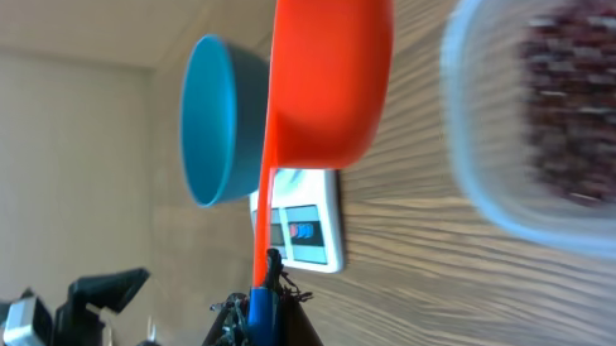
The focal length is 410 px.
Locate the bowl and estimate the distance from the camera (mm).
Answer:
(208, 119), 469 mm

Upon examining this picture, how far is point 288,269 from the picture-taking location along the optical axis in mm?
459

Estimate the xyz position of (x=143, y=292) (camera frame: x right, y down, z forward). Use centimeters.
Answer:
(-44.6, 32.2, 107.6)

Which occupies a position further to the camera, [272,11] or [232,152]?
[272,11]

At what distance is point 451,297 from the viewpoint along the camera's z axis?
277 millimetres

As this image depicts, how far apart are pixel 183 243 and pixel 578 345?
725 mm

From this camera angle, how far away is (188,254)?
796 millimetres

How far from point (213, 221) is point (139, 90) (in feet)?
1.919

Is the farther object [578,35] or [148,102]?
[148,102]

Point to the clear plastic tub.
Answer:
(480, 181)

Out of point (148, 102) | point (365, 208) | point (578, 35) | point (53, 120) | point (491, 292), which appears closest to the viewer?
point (578, 35)

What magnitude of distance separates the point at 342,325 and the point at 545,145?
251mm

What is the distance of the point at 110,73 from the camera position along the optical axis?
103.0cm

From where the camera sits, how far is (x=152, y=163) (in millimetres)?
1088

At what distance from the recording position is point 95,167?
3.336ft

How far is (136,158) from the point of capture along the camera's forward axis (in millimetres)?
1075

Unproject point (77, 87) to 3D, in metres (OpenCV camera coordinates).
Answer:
(-0.586, -0.217, 0.988)

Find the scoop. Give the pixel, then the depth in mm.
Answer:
[328, 56], 95 mm

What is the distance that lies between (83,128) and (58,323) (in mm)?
723

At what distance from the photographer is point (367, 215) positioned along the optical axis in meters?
0.348
